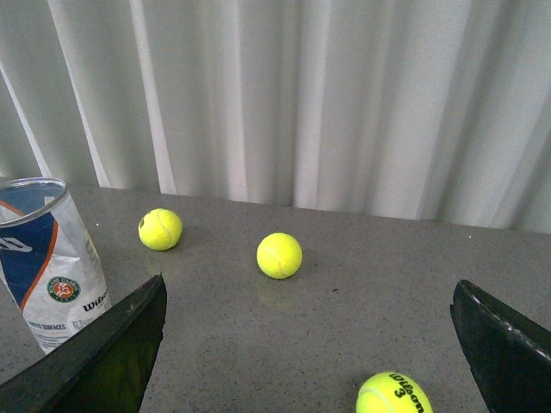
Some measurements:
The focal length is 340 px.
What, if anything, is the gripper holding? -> Nothing
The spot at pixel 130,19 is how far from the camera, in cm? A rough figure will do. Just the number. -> 56
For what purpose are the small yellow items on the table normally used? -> Playing tennis
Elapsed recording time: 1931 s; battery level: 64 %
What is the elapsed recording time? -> The elapsed recording time is 1931 s.
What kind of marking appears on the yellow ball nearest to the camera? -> Black printed lettering
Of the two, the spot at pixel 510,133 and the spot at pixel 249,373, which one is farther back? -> spot at pixel 510,133
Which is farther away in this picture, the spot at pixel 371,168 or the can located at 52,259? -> spot at pixel 371,168
